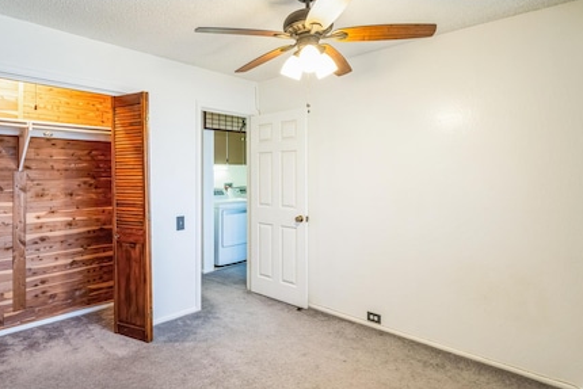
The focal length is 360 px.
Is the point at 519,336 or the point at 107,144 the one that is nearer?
the point at 519,336

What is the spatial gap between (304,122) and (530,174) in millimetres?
1927

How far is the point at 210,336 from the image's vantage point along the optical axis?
10.0 ft

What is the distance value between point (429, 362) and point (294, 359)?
3.24 ft

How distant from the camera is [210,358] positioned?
2710mm

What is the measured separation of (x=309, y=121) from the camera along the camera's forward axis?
3.78m

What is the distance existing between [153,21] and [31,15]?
0.84 m

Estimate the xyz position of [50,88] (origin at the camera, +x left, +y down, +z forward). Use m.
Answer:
(2.15, -0.94, 2.92)

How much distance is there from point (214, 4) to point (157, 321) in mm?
2738

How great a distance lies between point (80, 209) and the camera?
3.45 metres

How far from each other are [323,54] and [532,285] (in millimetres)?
2103

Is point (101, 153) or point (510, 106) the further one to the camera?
point (101, 153)

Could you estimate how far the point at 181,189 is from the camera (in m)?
3.44

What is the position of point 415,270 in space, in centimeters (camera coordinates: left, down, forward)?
(-100, 62, 318)

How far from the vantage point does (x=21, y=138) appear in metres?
2.90

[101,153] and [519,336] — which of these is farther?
[101,153]

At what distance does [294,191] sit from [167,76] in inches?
68.3

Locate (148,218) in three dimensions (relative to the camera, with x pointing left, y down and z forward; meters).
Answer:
(1.20, 0.20, 2.86)

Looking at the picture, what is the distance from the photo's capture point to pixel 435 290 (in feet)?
10.1

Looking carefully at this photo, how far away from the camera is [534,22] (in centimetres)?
262

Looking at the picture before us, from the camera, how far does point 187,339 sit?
2985mm
